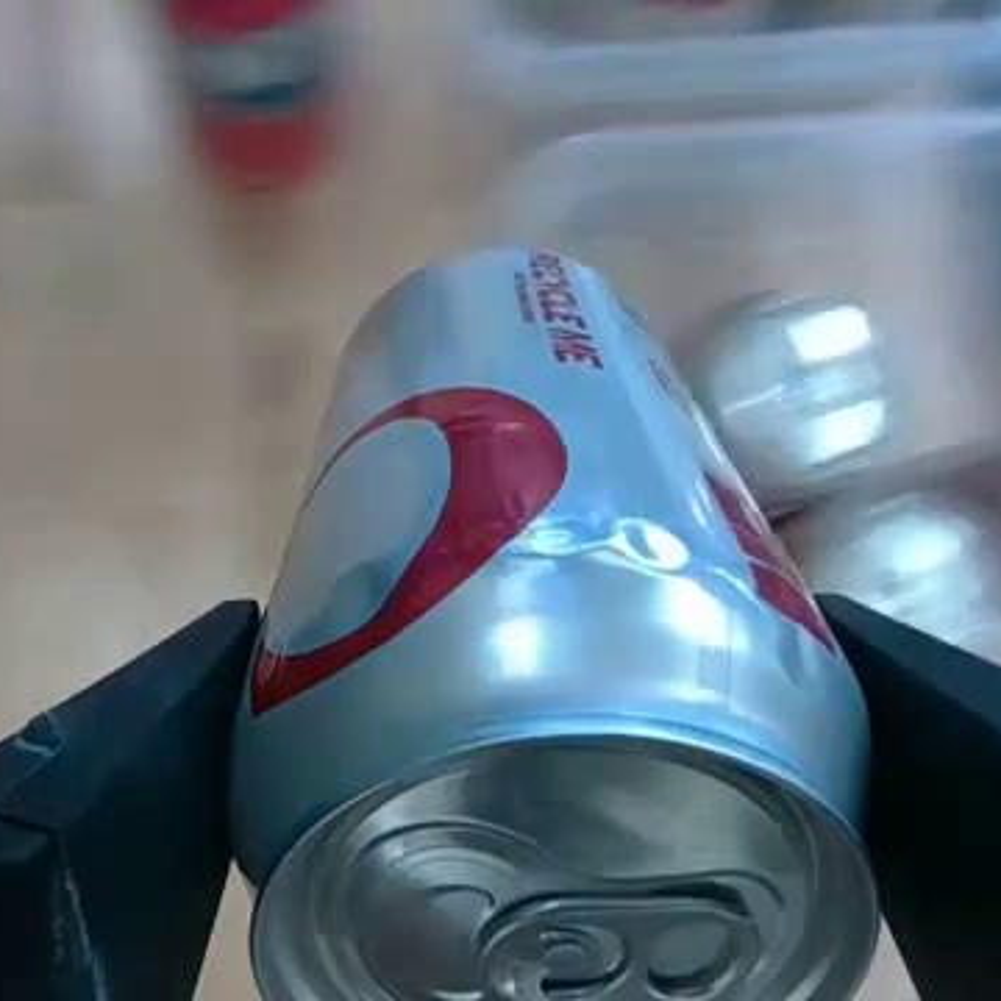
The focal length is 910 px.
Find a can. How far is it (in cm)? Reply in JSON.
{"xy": [546, 793], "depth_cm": 7.8}
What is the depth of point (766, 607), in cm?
8.6
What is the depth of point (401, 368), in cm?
12.1
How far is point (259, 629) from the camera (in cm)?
9.5
